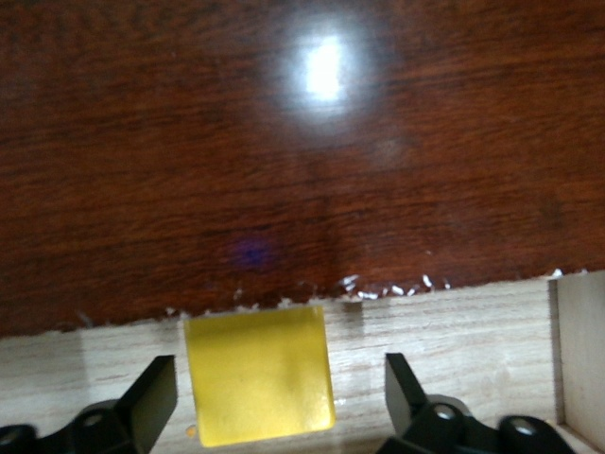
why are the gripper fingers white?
They aren't white, the gripper fingers are black.
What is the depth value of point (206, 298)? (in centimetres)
8.9 centimeters
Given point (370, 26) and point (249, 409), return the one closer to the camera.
point (370, 26)
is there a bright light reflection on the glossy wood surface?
Yes, there's a bright white reflection on the glossy wood.
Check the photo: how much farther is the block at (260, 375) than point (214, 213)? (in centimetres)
3.9 centimeters
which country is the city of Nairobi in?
Nairobi is in Kenya.
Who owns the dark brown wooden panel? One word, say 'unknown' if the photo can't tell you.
Unknown
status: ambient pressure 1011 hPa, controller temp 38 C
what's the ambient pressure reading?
1011 hPa
